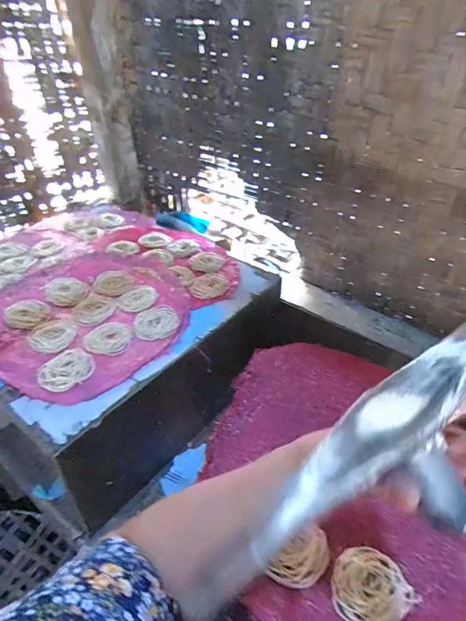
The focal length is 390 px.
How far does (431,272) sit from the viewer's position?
81.3 centimetres

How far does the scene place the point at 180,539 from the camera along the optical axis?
315mm

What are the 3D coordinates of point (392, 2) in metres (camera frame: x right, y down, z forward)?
(0.259, -0.499, 0.629)

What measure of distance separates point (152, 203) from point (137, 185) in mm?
77

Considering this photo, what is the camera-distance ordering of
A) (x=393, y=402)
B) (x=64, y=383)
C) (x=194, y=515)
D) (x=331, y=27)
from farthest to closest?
(x=331, y=27)
(x=64, y=383)
(x=194, y=515)
(x=393, y=402)

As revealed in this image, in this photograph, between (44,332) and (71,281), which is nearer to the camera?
(44,332)

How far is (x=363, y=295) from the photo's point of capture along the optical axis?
37.53 inches

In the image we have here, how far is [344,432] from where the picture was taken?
25.0cm

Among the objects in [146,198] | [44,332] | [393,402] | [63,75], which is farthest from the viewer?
[146,198]

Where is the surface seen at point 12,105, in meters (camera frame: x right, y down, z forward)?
(-0.575, -0.533, 1.010)

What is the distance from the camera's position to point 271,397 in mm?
598

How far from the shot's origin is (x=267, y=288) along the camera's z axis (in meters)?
0.778

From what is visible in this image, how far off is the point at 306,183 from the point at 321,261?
0.657 feet

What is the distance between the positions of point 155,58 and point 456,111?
0.763 metres

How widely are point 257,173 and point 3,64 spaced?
26.94 inches

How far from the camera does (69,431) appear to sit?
501mm

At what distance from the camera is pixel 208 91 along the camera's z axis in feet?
3.103

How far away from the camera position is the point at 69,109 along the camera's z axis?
1132 millimetres

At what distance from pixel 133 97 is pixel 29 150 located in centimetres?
32.4

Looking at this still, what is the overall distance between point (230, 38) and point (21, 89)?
56.4 cm

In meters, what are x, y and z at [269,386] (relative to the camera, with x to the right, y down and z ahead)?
(0.057, 0.119, 0.610)

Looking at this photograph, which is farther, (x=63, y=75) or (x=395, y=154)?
(x=63, y=75)

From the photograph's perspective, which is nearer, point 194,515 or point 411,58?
point 194,515
